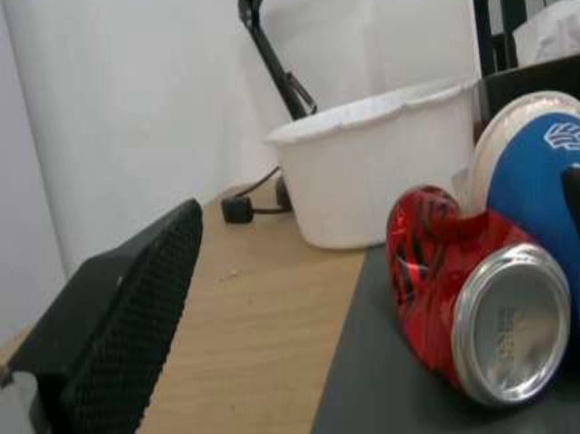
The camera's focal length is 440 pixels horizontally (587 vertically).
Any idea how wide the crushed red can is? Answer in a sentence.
A grasp on the crushed red can requires a jaw opening of about 7.4 cm.

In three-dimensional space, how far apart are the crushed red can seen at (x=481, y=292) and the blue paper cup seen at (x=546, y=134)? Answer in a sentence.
The segment joining the crushed red can seen at (x=481, y=292) and the blue paper cup seen at (x=546, y=134) has a length of 9.3 cm.

